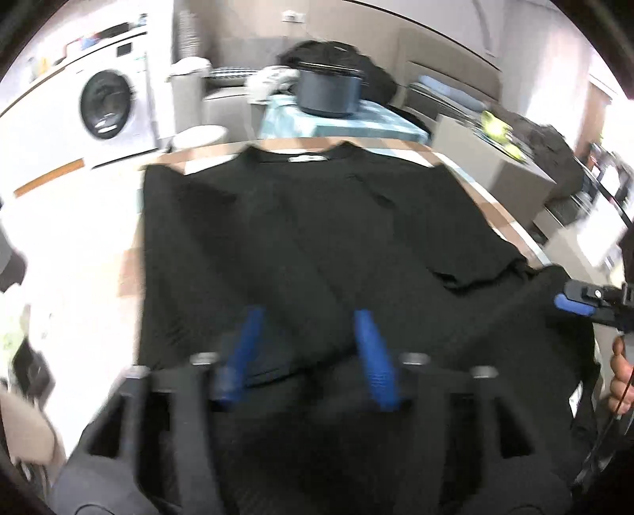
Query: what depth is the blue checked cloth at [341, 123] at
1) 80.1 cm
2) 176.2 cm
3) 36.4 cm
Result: 1)
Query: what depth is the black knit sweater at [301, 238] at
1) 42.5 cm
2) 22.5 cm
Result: 2)
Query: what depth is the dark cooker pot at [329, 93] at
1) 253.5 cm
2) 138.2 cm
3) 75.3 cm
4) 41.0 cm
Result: 3)
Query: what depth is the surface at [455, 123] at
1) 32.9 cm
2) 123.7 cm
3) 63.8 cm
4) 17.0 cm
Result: 3)
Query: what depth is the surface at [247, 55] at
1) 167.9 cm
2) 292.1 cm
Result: 1)
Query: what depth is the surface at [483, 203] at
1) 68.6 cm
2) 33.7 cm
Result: 2)
